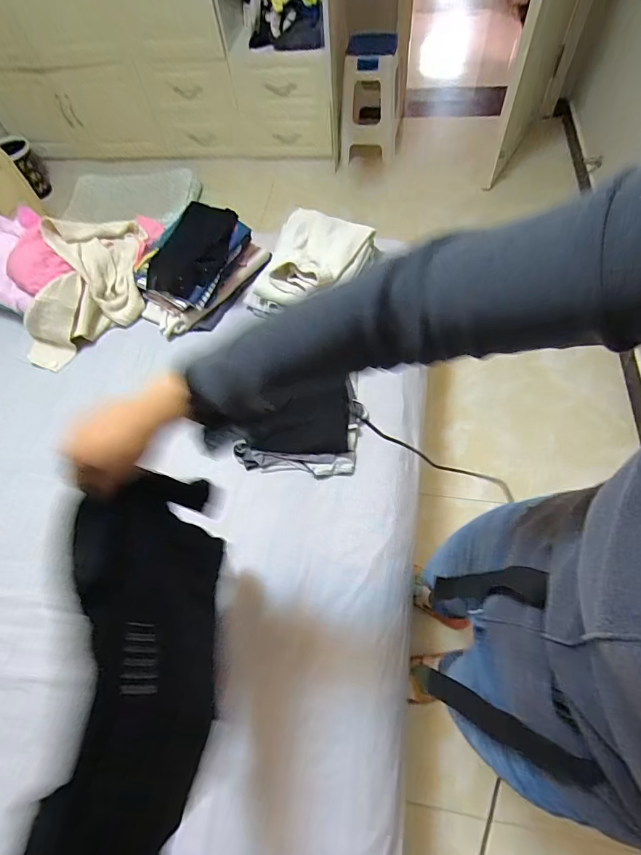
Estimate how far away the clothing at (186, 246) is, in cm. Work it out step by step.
Opposite edges: (204, 203), (172, 300)
Actual size ≈ 28.4 cm
Size in the image = √((204 − 172)² + (300 − 203)²) = 102 px
Focal length ≈ 410 px
Distance = focal length × actual size ÷ size in the image = 410 × 28.4 ÷ 102 = 114.2 cm
